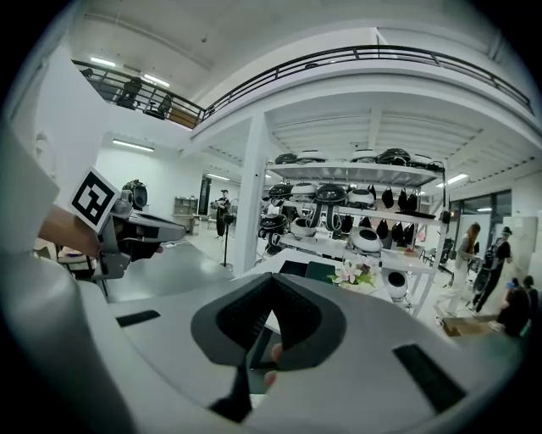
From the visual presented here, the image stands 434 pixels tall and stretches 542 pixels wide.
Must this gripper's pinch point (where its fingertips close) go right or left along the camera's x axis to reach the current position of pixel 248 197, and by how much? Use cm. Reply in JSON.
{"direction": "left", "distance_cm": 28.9}

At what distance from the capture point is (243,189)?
1643 mm

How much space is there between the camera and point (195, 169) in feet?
14.24

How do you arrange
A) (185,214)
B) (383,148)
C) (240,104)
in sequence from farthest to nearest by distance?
(185,214), (383,148), (240,104)

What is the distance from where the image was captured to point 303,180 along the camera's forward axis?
1931 mm

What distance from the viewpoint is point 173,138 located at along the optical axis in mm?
2679

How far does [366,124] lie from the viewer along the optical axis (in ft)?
5.10

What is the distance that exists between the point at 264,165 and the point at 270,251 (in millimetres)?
1108

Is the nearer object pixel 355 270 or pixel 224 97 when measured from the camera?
pixel 355 270

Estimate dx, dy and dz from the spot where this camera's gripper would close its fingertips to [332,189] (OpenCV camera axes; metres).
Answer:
(0.580, -0.270, 1.041)

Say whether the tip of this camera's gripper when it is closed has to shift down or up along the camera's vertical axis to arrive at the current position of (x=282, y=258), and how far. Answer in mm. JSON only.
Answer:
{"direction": "down", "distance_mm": 265}

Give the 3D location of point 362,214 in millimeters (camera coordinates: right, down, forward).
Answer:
(802, 24, 999)

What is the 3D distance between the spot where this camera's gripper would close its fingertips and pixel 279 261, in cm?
74.2

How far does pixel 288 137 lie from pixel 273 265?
274.2 centimetres

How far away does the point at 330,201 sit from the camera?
1112 millimetres

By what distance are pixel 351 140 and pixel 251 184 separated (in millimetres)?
2197

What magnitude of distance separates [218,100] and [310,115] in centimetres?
264.1

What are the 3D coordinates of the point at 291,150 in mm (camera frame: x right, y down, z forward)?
(524, -1653, 3227)

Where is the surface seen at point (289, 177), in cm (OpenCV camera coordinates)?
(27.8, -56.4, 204.1)

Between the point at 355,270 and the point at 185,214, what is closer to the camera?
the point at 355,270

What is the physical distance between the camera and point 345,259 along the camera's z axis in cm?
107.4

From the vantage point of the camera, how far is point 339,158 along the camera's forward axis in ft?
9.15

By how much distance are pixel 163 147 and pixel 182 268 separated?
4071 millimetres

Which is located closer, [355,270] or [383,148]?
[355,270]

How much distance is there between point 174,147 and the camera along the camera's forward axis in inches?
114.82

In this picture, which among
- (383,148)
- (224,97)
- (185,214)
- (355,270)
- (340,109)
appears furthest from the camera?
(185,214)

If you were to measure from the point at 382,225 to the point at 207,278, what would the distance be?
98.14 inches
